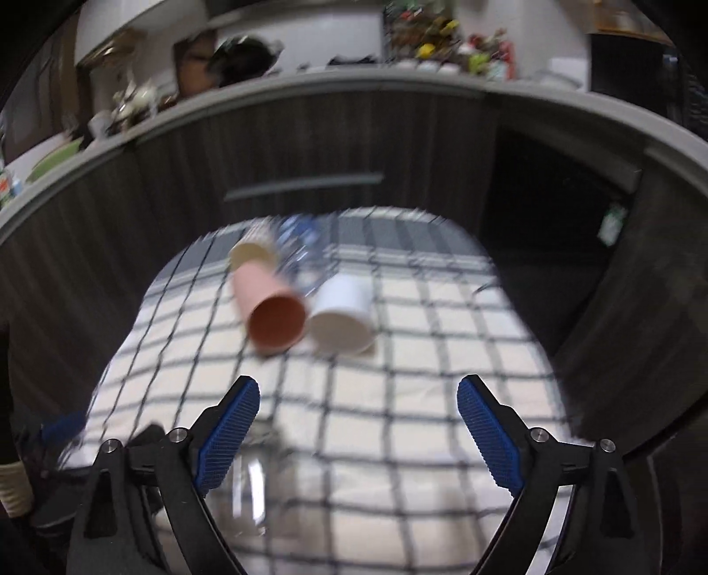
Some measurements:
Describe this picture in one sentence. A robot gripper with two blue-padded fingers reaches over a table with a checked cloth and several cups lying on it, with a kitchen counter behind.
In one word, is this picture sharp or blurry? Blurry
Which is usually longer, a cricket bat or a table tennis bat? A cricket bat is usually longer.
Which of the pink cup seen at (270, 310) and the cloth seen at (421, 398) is the camera farther from? the pink cup
Tell me the distance between the white cup seen at (341, 314) and the cloth seen at (421, 398). Measure in centimeters. Write numbers in words. eleven centimetres
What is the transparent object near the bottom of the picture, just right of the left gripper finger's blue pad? A clear, glass-like container
